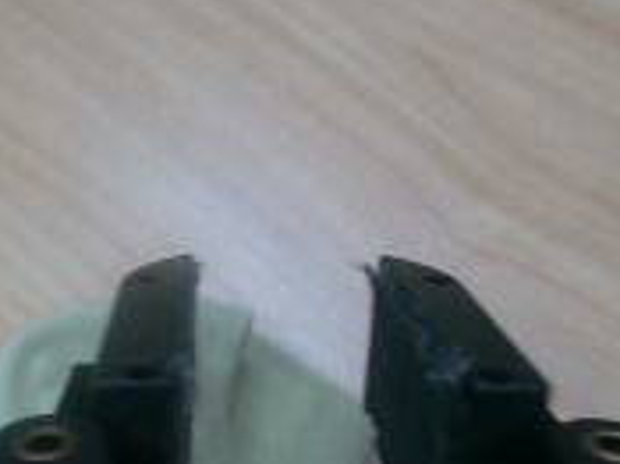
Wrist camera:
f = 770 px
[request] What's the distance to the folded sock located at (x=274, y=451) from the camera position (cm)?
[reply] 17.4 centimetres
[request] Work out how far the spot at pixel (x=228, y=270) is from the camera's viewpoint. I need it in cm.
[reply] 19.9 centimetres
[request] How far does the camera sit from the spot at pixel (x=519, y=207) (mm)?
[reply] 214 millimetres
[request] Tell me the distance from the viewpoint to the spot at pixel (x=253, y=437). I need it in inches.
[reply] 6.9 inches
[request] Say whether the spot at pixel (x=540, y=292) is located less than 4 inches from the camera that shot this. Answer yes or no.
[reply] no
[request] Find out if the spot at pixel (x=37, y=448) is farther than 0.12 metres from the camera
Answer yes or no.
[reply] no
